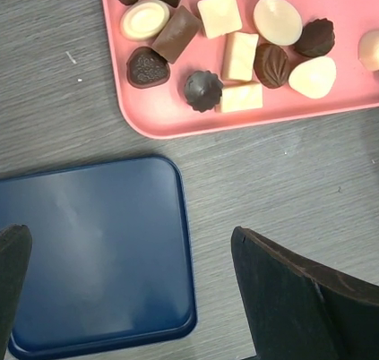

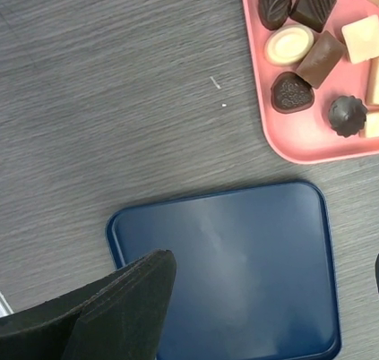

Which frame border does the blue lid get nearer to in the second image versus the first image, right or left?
right
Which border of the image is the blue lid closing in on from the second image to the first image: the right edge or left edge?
left edge
